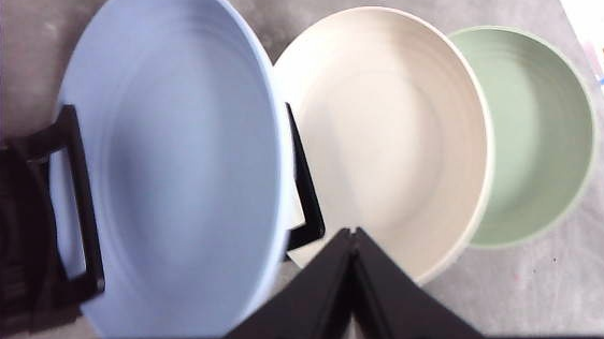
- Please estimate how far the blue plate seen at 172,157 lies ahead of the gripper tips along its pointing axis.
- 15.1 cm
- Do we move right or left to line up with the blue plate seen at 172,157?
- Left
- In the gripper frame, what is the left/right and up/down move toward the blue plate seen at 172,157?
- 10.2 cm left; 3.2 cm down
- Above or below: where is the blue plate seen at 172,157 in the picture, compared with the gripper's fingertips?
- Above
